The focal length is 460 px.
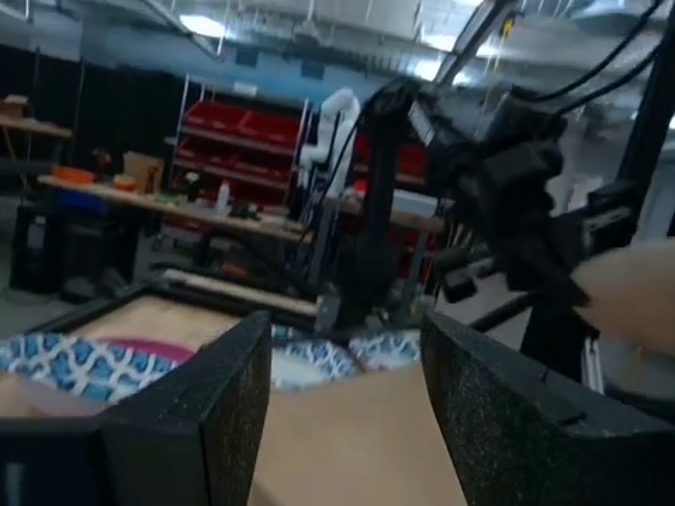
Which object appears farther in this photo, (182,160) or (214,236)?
(182,160)

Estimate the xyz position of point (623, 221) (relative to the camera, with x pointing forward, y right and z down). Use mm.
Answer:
(421, 256, -28)

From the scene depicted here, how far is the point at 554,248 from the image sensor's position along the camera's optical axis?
1.282 feet

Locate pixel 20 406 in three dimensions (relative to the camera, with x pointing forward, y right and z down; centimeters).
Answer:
(40.4, -29.6, 14.4)

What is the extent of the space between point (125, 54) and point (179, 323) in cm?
505.2

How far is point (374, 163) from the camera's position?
0.754m

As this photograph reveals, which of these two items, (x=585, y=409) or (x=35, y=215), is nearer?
(x=585, y=409)

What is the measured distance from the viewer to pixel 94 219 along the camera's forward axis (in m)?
2.919

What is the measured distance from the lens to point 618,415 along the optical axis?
6.3 centimetres

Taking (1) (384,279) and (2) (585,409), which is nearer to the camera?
(2) (585,409)

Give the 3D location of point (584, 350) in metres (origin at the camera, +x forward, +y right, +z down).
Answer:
(0.743, 0.392, 0.156)

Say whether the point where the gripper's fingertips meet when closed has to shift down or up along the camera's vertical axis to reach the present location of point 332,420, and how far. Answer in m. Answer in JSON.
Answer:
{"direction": "down", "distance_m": 0.062}

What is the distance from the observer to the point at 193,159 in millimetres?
4014

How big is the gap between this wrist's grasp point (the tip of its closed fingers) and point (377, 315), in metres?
0.693

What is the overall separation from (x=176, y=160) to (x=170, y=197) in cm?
90.5

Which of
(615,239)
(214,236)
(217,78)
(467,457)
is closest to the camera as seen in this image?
(467,457)

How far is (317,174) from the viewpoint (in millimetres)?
2700

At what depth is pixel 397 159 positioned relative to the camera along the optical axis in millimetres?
756

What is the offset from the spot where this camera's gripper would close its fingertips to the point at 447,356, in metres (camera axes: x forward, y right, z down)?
(-0.019, 0.018, 0.000)

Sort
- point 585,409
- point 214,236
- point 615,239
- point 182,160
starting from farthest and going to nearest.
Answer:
point 182,160 → point 214,236 → point 615,239 → point 585,409

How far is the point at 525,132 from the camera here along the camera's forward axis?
17.68 inches

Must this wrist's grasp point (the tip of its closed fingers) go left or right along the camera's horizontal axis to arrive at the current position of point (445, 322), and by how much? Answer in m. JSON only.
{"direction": "right", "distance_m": 0.019}

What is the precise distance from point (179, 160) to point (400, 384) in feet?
13.422

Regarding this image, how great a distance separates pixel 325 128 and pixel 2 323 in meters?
2.058

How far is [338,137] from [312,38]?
2740 millimetres

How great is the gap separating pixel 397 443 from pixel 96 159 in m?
3.685

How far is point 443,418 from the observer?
0.095 metres
